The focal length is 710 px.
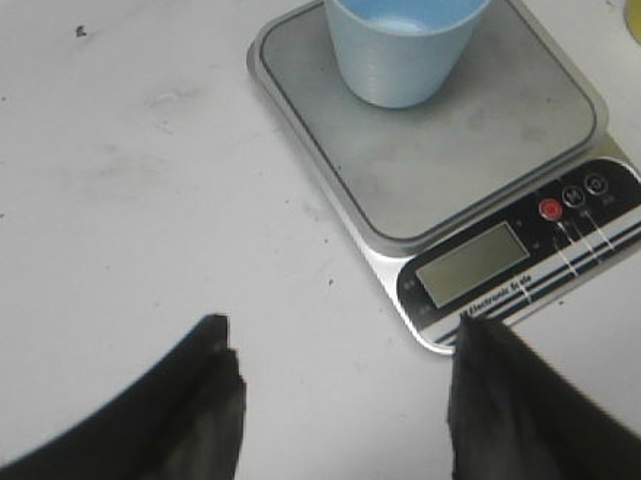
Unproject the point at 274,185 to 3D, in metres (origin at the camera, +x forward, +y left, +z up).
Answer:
(0.384, 0.025, 0.029)

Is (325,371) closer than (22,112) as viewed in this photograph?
Yes

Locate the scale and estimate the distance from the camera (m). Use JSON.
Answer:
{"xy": [471, 163], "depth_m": 0.346}

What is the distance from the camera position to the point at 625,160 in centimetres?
36.2

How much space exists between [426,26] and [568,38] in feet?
0.357

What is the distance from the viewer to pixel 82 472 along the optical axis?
75 mm

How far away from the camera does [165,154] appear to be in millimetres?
390

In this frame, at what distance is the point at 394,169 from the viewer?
0.345m

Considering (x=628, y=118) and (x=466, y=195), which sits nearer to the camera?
(x=466, y=195)

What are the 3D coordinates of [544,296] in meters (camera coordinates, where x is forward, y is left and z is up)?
(0.340, -0.107, -0.027)

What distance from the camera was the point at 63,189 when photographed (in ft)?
1.261

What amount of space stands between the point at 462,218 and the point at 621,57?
0.161 m

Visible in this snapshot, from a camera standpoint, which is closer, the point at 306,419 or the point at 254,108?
the point at 306,419

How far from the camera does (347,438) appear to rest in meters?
0.340

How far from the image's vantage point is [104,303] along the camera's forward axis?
364 millimetres

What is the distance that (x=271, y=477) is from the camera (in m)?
0.336

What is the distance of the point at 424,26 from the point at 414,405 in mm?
188

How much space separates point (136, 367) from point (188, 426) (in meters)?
0.274
